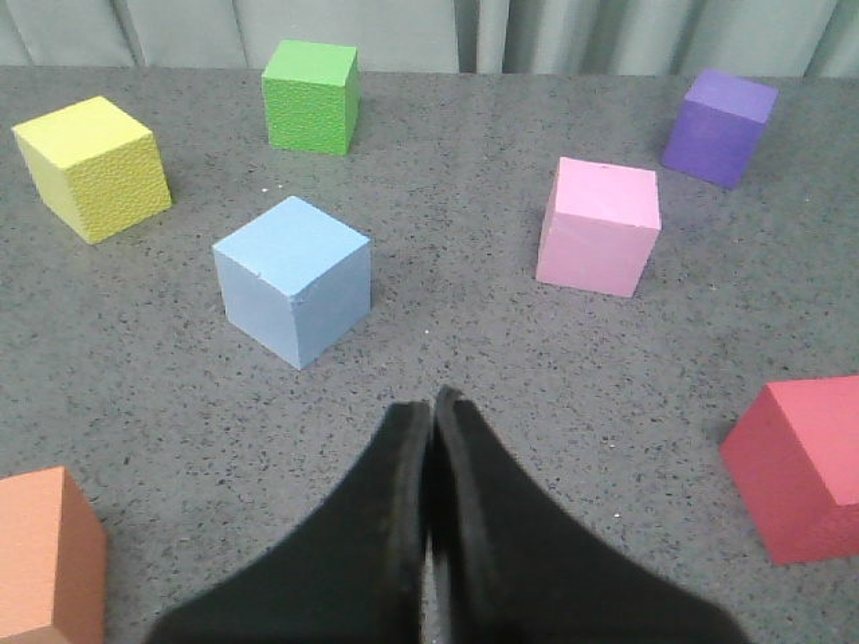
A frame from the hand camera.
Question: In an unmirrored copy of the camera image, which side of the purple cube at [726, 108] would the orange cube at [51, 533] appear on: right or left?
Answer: left

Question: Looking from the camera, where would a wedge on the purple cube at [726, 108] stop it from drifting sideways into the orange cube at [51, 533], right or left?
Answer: left

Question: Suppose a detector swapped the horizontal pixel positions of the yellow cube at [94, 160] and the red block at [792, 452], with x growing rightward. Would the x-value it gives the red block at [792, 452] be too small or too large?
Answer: too small

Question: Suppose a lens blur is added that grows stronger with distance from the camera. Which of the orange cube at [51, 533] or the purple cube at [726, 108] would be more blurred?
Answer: the purple cube

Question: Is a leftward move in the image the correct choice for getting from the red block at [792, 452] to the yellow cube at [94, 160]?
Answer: yes

